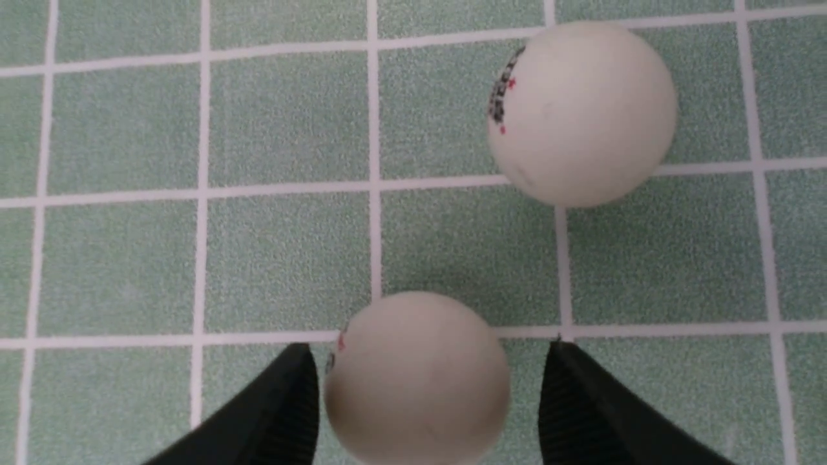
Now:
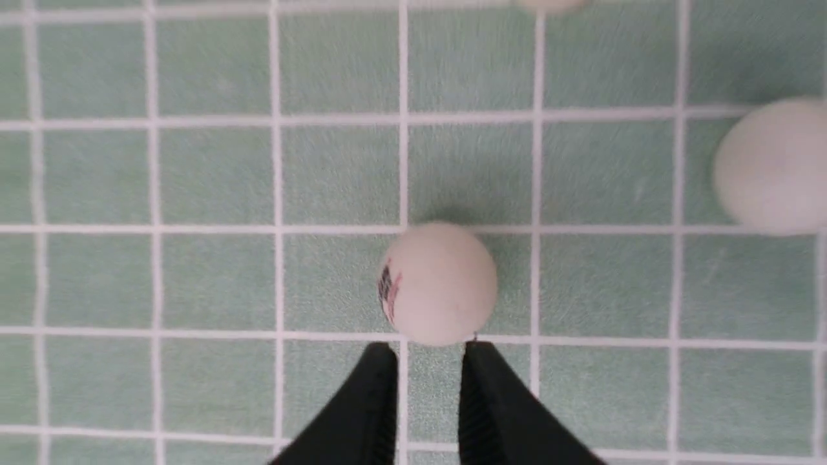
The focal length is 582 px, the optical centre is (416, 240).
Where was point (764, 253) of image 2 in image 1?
out of view
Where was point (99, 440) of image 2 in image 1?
out of view
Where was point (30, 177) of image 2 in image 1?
out of view
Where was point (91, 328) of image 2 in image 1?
out of view
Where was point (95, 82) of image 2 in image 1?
out of view
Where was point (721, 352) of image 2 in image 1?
out of view
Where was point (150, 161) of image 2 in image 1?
[25, 408]
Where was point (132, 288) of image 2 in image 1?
out of view
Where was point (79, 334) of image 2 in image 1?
out of view
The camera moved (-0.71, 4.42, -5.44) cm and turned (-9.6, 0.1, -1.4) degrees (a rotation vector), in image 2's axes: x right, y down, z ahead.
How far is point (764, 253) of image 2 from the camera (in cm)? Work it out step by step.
Same point in image 1: out of view, so can't triangulate
Depth by eye ≈ 19.3 cm
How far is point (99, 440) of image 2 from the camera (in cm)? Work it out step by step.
Same point in image 1: out of view, so can't triangulate
Depth by eye ≈ 22.1 cm
